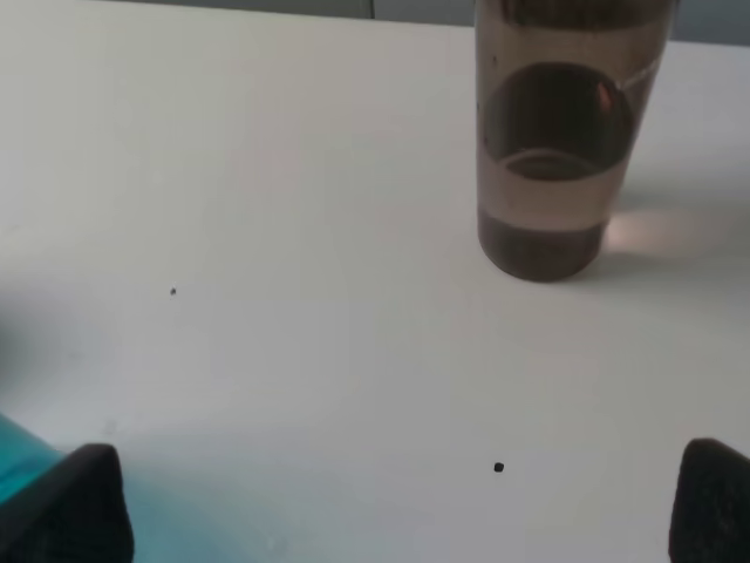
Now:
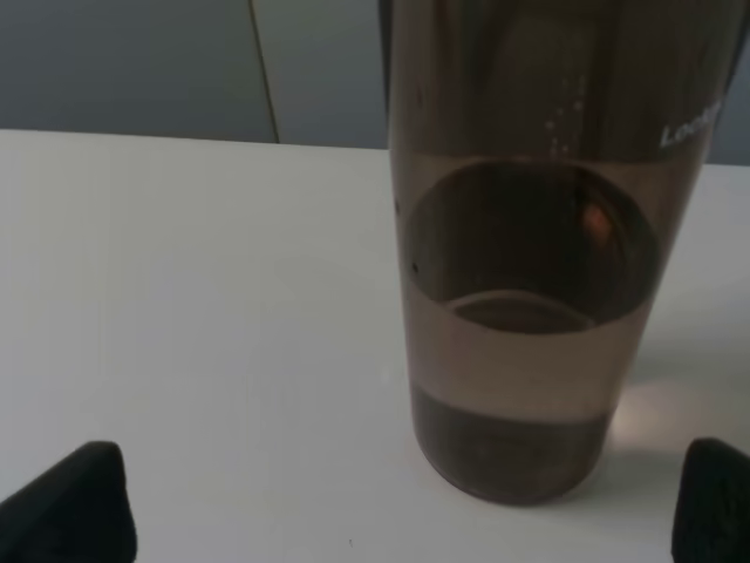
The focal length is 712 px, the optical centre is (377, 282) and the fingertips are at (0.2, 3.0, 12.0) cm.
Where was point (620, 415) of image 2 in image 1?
[615, 228]
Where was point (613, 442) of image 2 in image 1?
[609, 245]
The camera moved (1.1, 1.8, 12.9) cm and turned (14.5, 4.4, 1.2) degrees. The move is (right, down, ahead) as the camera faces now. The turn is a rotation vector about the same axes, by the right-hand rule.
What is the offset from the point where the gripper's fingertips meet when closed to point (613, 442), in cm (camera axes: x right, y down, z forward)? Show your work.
In image 1: (609, 245)
Lens distortion: small
With the camera's turn undone = (609, 245) rotated by (-14.5, -4.4, -1.2) degrees = (554, 422)
Disparity in x = 554 − 613 = -59 px
Pixels from centre = 554 − 377 = 177 px
Depth = (focal length × move right − pixels from centre × move ahead) / disparity = (712 × 1.1 − 177 × 12.9) / (-59) = (783.2 − 2283.3) / (-59) = -1500.1 / (-59) = 25.4 cm
Right of the camera ≈ 8.3 cm
Down from the camera ≈ 5.6 cm
Offset = (right, down, depth) − fingertips = (8.3, 5.6, 25.4) − (0.2, 3.0, 12.0) = (8.1, 2.6, 13.4) cm
Between the fingers? no
